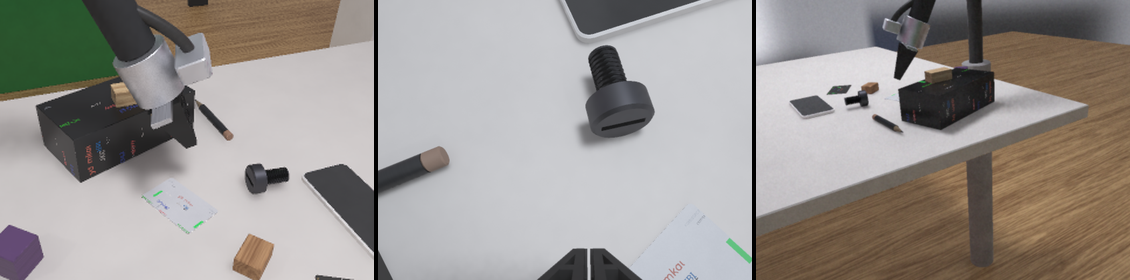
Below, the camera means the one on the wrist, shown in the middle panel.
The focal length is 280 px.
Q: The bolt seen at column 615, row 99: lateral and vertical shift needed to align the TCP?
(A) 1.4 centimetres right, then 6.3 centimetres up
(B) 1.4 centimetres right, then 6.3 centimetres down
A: (A)
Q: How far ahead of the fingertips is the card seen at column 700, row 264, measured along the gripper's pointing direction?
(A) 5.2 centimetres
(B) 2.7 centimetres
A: (A)
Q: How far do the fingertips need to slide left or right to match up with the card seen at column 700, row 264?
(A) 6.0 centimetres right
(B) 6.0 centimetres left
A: (A)
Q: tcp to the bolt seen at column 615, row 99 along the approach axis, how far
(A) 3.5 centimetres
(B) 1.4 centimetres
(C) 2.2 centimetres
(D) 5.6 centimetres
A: (D)
